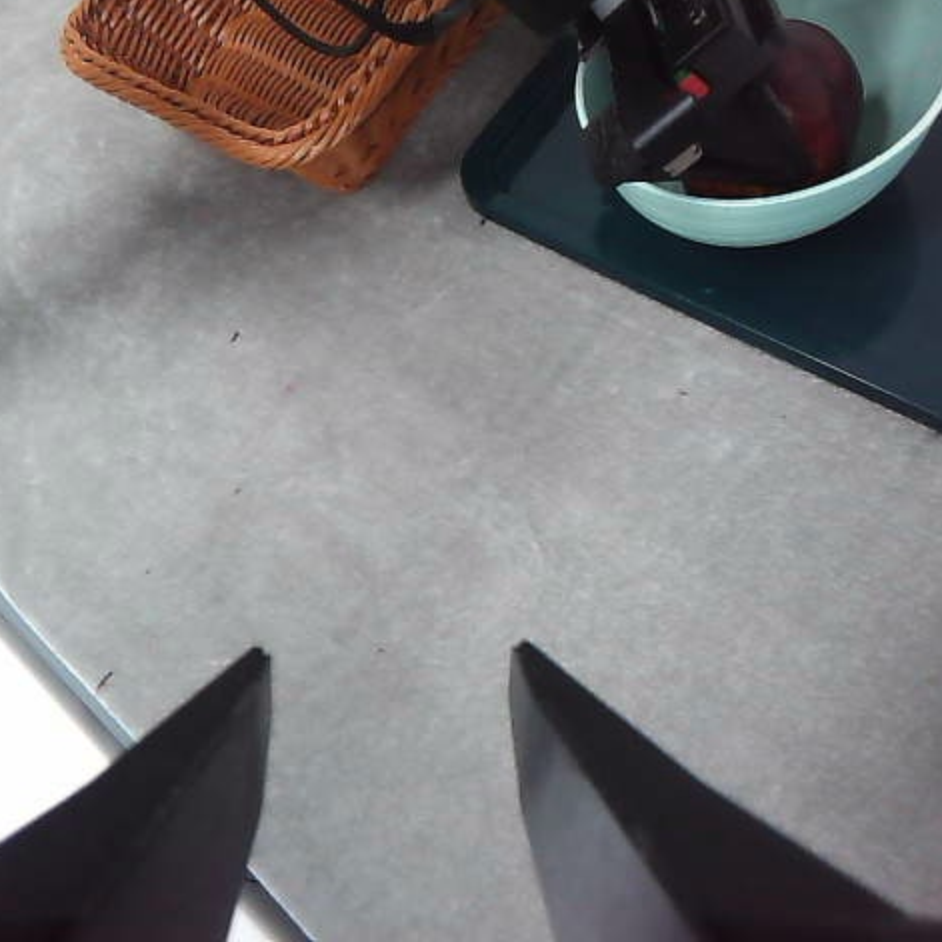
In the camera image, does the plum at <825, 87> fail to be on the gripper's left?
Yes
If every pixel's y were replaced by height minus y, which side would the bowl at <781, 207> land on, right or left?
Right
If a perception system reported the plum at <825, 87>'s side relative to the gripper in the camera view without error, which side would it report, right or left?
Right
